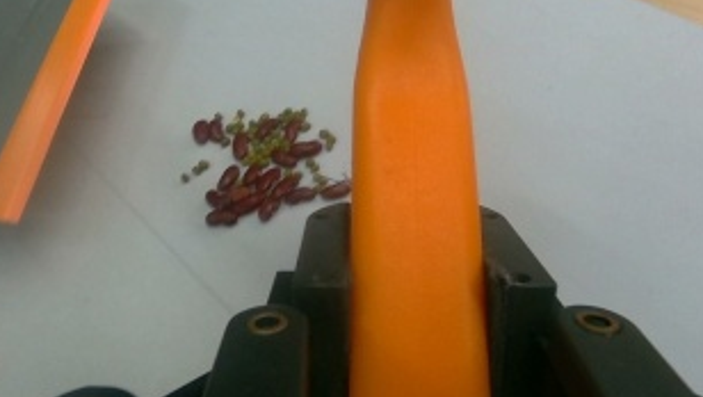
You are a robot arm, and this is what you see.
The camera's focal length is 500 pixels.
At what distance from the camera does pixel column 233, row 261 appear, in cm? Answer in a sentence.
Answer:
Pixel column 233, row 261 lies at roughly 22.8 centimetres from the camera.
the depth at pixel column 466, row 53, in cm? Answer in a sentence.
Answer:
Relative to the camera, pixel column 466, row 53 sits at a depth of 29.0 centimetres.
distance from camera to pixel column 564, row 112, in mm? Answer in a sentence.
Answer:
The range from the camera to pixel column 564, row 112 is 261 millimetres.
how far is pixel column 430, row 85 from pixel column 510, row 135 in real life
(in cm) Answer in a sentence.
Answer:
Pixel column 510, row 135 and pixel column 430, row 85 are 17.1 centimetres apart.
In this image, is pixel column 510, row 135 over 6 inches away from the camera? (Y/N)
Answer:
Y.
